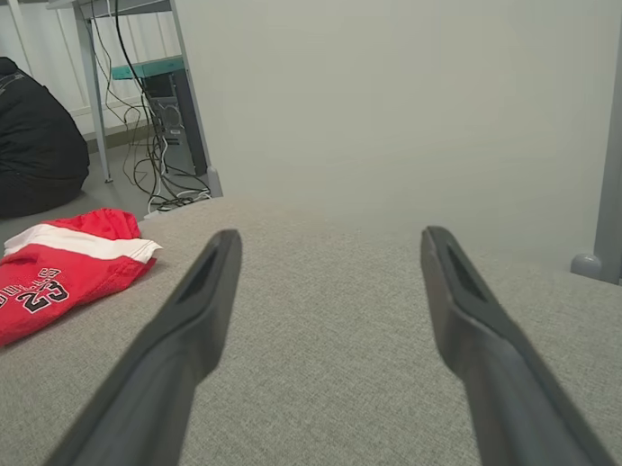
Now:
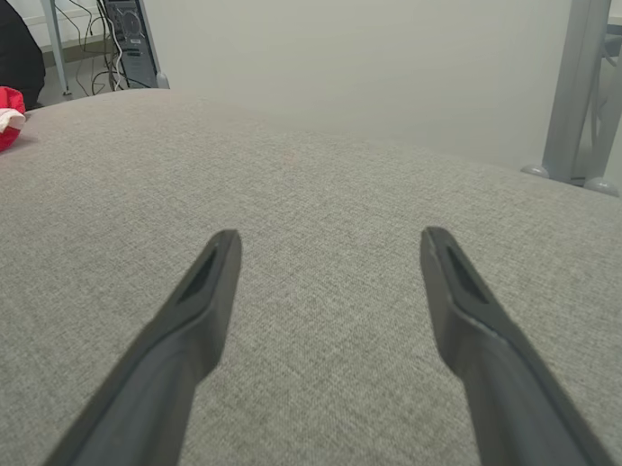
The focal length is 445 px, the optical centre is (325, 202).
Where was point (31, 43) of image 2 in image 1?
[78, 137]
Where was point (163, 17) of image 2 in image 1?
[215, 118]
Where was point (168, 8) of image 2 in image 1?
[221, 111]
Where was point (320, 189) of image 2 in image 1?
hidden
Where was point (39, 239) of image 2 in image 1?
[226, 373]
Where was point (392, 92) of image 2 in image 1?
[442, 187]
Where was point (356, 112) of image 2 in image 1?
[408, 203]
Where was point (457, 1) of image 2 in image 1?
[503, 112]
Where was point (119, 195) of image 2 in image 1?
[274, 325]
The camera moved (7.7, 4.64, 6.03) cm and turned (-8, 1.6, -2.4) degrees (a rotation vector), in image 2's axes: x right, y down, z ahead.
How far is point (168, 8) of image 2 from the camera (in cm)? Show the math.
Match in image 1: (221, 111)
Lens distortion: small
Without the rotation = (221, 111) rotated by (8, -1.6, 2.4) degrees = (209, 38)
Disparity in x = 209 - 168 = 41 px
Pixels from centre = 209 - 325 = -116 px
Depth = (focal length × move right - pixels from centre × move ahead) / disparity = (445 × 7.7 - (-116) × 6.03) / 41 = (3426.5 - (-699.48)) / 41 = 4125.98 / 41 = 100.6 cm
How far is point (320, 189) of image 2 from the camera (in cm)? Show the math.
Match in image 1: hidden, so can't triangulate
Estimated depth ≈ 27.0 cm
